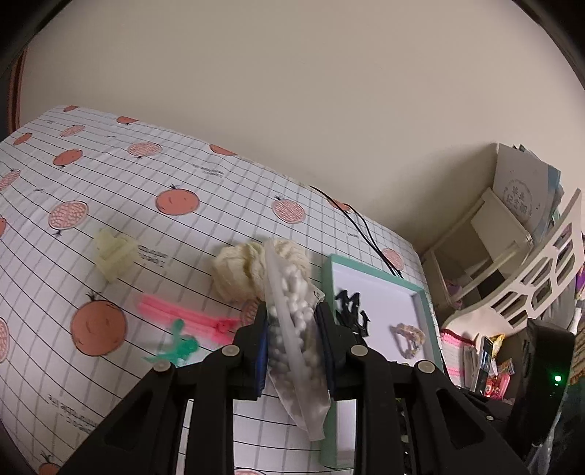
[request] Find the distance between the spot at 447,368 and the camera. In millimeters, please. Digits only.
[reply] 346
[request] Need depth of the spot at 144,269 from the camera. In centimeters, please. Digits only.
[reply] 22.2
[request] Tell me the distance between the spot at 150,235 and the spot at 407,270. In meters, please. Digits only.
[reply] 0.514
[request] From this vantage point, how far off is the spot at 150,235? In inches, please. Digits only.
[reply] 9.9
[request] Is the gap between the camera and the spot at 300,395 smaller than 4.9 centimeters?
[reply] no
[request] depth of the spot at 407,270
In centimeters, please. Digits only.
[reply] 47.9
